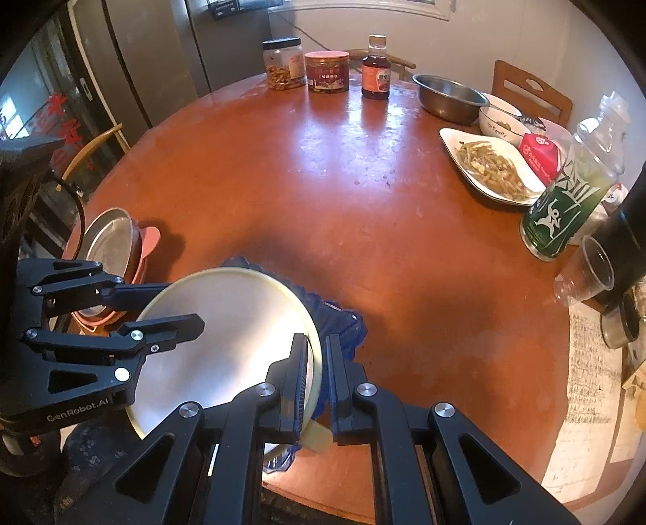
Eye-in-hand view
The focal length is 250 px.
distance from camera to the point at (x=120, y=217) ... 236 mm
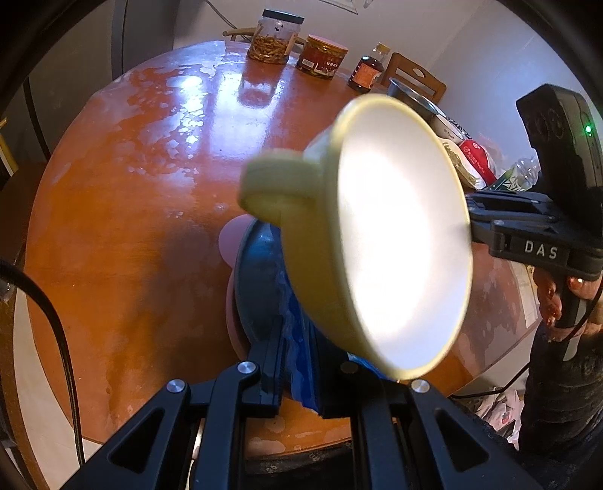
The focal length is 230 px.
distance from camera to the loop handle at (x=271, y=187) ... 56 mm
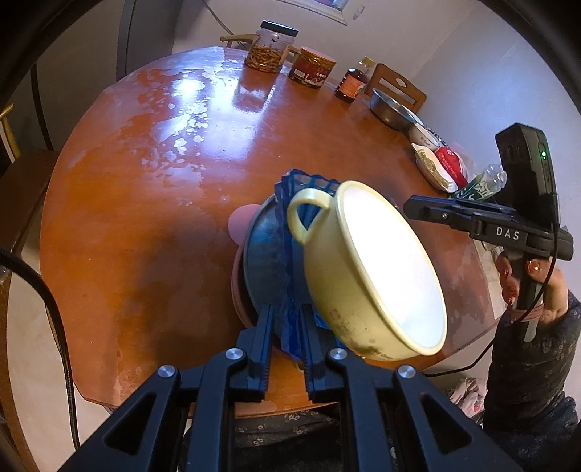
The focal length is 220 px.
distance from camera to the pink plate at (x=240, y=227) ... 208 mm
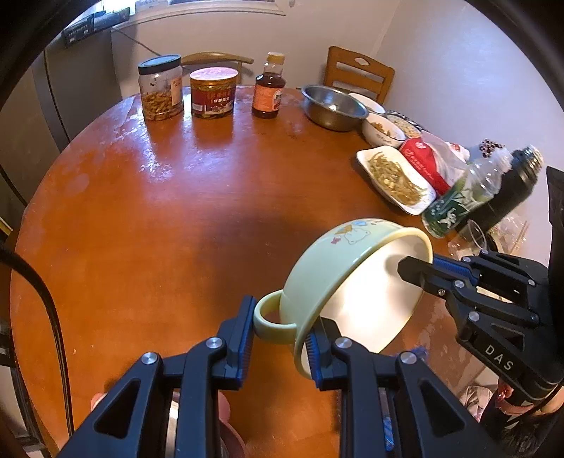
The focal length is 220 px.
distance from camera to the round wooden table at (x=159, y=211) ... 262 mm
